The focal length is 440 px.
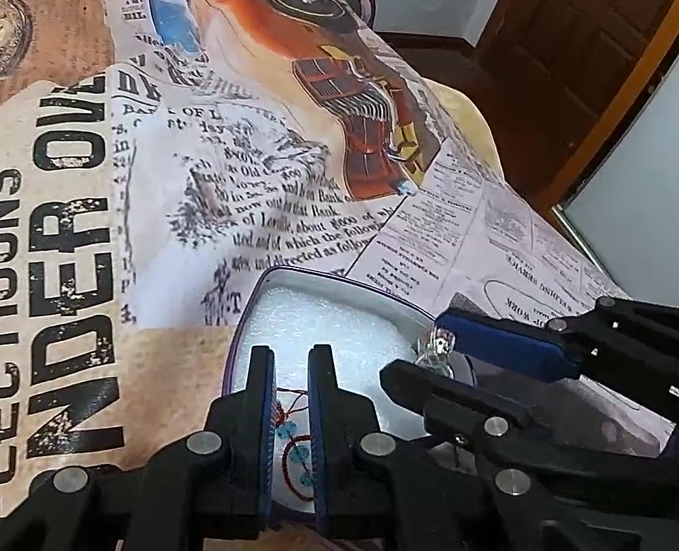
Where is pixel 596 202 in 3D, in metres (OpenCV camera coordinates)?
(0.759, -0.199, 1.105)

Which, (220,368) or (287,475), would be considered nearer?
(287,475)

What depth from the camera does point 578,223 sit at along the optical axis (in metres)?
1.18

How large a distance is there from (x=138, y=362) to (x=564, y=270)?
265mm

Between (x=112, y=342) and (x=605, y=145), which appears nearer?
(x=112, y=342)

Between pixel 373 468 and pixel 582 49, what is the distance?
1.95 meters

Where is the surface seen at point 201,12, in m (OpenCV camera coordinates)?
(-0.158, -0.312, 0.429)

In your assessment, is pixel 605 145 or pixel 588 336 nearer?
pixel 588 336

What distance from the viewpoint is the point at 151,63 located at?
31.2cm

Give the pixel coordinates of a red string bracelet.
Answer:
[294, 449]

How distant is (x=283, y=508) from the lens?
0.13 m

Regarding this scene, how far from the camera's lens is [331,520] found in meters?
0.07

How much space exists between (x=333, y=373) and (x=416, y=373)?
42mm

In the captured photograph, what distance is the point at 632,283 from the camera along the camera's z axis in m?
1.07

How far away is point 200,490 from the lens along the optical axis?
6.9cm

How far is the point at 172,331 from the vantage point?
0.16m

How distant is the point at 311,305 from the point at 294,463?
69mm

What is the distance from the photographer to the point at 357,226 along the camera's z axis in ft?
0.83
